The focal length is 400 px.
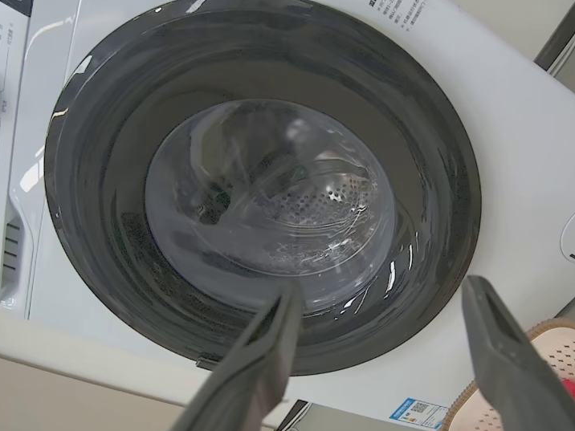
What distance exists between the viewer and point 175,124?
45.1 centimetres

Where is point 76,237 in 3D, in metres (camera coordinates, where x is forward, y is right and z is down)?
(0.524, -0.240, 0.026)

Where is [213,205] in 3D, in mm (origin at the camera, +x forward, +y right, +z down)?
(536, -90, -11)

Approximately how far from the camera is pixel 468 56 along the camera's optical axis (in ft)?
1.21

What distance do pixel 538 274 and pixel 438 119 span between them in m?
0.29

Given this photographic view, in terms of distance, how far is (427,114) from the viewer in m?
0.38

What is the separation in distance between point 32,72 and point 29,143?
8.0cm

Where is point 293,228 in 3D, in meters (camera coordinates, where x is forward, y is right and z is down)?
(0.543, 0.009, 0.018)

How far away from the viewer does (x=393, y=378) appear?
62.8 cm

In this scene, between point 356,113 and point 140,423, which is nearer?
point 356,113

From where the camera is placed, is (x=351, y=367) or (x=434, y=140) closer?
(x=434, y=140)

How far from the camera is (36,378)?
159.0 cm

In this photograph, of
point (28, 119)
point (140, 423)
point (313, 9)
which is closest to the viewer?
point (313, 9)

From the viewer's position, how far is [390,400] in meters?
0.66

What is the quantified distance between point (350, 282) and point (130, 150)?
1.017 ft

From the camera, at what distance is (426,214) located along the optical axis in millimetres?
454

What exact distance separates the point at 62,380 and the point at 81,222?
1.35 metres

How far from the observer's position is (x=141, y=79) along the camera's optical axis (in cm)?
41.8

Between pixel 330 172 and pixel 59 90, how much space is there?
0.29 metres

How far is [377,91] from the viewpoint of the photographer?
1.249ft

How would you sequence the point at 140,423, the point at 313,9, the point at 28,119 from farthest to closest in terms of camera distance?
the point at 140,423, the point at 28,119, the point at 313,9

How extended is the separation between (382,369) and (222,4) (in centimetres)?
53.9
